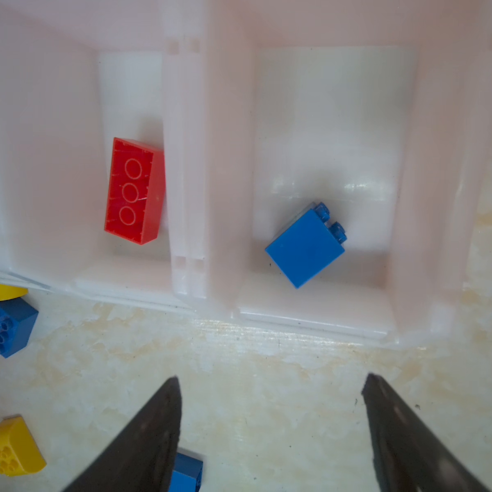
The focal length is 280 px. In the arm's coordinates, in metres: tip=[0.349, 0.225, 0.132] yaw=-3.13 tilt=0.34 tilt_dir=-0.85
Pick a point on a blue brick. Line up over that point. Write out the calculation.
Blue brick: at (303, 249)
Going straight down, the gripper lands at: (298, 292)
Offset right in the picture ~ 0.002 m
Offset up in the picture ~ 0.027 m
Picture right, in the arm's axes = (cos(yaw), sin(yaw)) = (cos(-3.13), sin(-3.13)) = (-1.000, -0.012)
Picture up, in the arm's axes = (-sin(yaw), cos(yaw)) = (0.012, -1.000)
Move = offset right * picture right + offset up * picture up = 0.002 * (-1.000, -0.012) + 0.027 * (0.012, -1.000) = (-0.002, -0.027) m
Goal = tip + move = (0.349, 0.225) + (-0.002, -0.027) = (0.347, 0.198) m
Distance to move = sqrt((-0.002)**2 + (-0.027)**2) = 0.027 m
Lined up already (within 0.02 m)? 0.027 >= 0.02, so no
